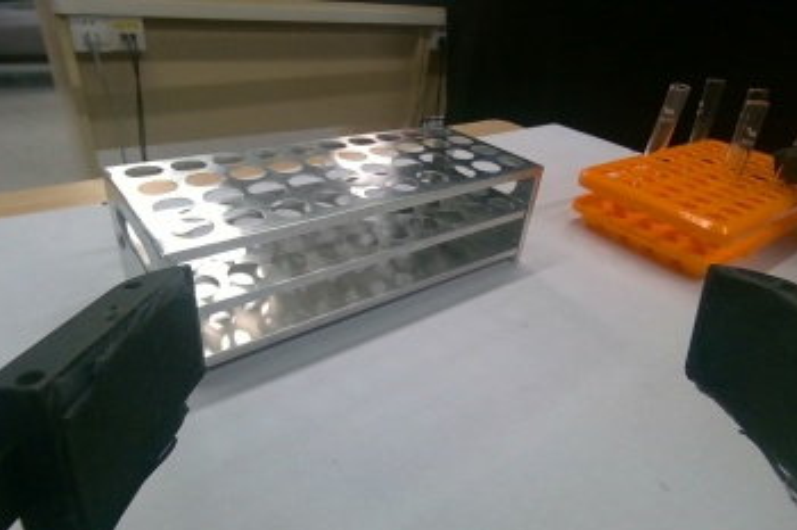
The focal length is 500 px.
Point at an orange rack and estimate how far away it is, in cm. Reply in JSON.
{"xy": [695, 214], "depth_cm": 34.6}
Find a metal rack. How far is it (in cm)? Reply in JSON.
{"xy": [315, 228], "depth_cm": 23.7}
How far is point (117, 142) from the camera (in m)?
1.427
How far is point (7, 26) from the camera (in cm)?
300.8
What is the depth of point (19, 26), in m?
3.033
